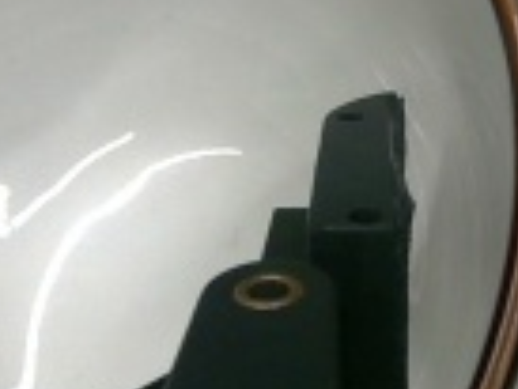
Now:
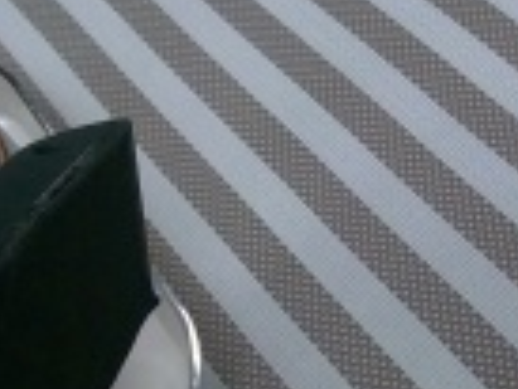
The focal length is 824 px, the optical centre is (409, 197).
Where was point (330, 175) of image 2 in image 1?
out of view
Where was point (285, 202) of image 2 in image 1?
out of view
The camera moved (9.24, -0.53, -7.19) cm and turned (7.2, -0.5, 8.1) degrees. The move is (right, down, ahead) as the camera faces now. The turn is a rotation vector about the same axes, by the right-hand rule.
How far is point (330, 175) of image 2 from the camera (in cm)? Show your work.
In image 1: out of view, so can't triangulate
Estimated depth ≈ 22.4 cm
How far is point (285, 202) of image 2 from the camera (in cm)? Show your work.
In image 1: out of view, so can't triangulate
Estimated depth ≈ 22.3 cm
